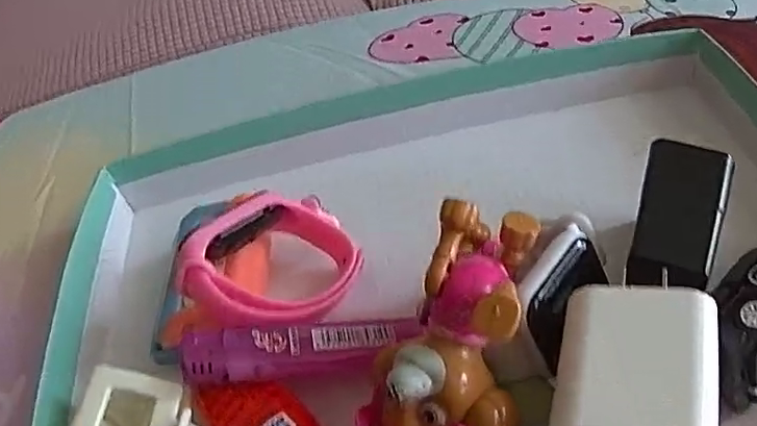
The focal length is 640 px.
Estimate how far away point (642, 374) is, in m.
0.139
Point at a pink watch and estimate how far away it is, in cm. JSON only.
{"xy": [198, 277], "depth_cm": 20.3}
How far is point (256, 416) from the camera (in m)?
0.190
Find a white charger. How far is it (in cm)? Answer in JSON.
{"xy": [637, 376], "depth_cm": 13.9}
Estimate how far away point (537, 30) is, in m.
0.328
